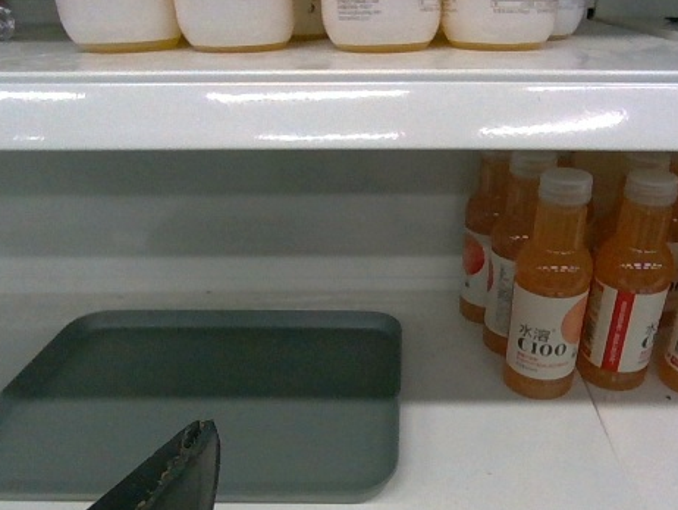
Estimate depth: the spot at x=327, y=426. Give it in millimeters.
474 mm

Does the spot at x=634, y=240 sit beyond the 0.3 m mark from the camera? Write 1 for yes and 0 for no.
1

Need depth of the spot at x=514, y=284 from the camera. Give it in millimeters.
481 mm

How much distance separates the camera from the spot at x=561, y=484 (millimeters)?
410 mm

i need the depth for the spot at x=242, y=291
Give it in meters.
0.69 m

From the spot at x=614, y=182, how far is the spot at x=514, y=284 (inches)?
5 in

